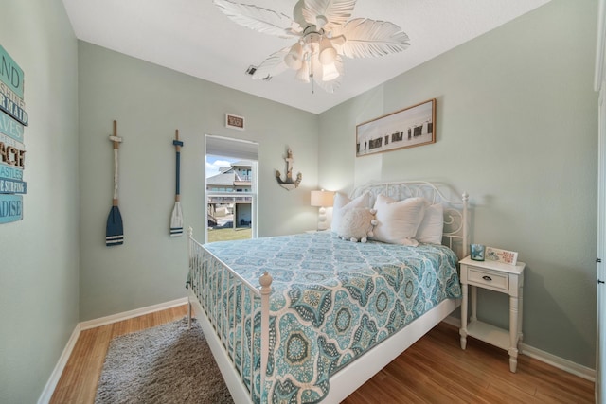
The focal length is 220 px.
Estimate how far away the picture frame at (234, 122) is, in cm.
299.6
